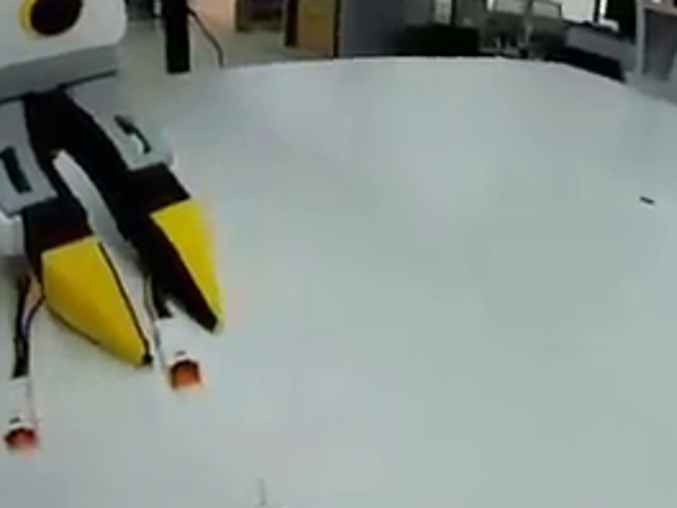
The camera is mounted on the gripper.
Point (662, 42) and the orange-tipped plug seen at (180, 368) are 2036 millimeters apart.
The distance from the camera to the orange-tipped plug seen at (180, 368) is 173 millimeters.
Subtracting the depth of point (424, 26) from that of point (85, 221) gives -4310 millimeters.
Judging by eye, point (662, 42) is 1588 millimeters from the camera.
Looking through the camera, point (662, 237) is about 303 millimeters away.
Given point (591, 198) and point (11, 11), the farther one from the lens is point (591, 198).
